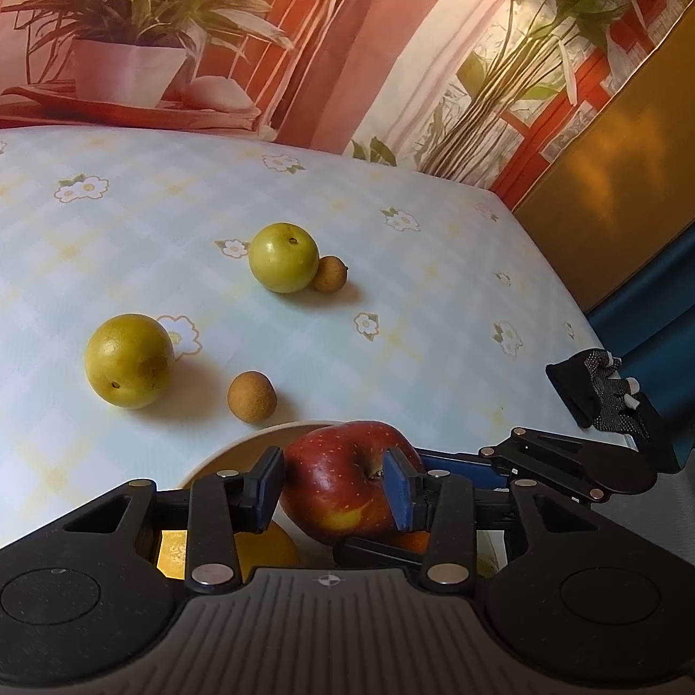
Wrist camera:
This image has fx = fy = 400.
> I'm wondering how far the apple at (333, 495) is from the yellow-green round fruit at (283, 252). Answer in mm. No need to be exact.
around 161 millimetres
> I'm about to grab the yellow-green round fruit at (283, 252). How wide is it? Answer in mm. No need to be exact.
around 48 millimetres
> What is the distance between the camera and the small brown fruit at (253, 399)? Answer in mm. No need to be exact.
around 205 millimetres
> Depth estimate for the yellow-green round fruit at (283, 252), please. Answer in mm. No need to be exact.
around 247 millimetres
